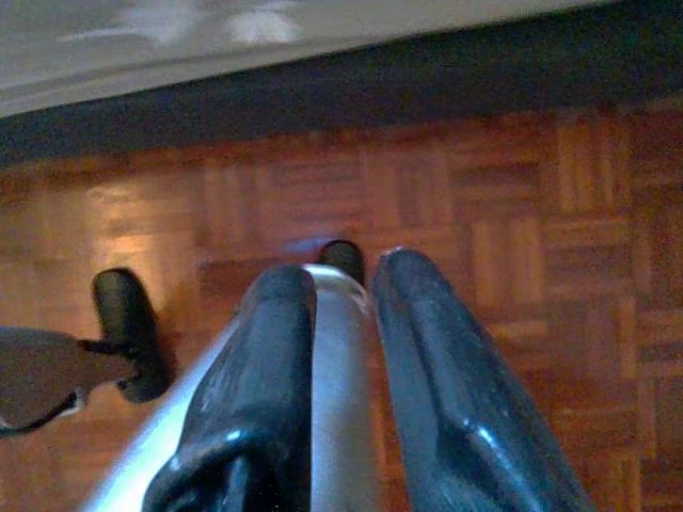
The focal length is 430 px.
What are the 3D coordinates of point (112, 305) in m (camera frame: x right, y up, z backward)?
(-0.332, -0.076, -0.638)

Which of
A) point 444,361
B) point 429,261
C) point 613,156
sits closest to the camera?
point 444,361

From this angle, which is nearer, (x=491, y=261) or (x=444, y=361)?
(x=444, y=361)

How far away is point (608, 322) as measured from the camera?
65.6 cm

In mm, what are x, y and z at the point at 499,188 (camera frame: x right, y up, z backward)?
(247, 100, -637)

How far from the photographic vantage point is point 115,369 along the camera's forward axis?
567 mm

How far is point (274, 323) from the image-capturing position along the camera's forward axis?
69 millimetres

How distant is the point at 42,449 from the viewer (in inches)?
28.24

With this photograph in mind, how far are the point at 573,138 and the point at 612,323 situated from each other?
29.2 cm

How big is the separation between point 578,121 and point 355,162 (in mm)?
333

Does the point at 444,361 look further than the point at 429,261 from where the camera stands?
No

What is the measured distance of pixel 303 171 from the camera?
638 millimetres

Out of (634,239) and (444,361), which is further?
(634,239)

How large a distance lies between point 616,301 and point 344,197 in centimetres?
44.9

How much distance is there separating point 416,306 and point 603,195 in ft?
2.253

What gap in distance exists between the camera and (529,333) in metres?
0.668

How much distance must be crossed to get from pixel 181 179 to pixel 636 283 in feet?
2.334

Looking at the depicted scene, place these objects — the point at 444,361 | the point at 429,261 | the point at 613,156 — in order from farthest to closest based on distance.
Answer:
1. the point at 613,156
2. the point at 429,261
3. the point at 444,361

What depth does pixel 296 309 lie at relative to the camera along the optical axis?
2.92 inches

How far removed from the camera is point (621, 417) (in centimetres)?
67.5

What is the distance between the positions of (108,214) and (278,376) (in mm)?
702

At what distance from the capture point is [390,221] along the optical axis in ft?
2.135

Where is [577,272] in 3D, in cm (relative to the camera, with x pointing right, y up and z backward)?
(37.3, -2.7, -64.9)
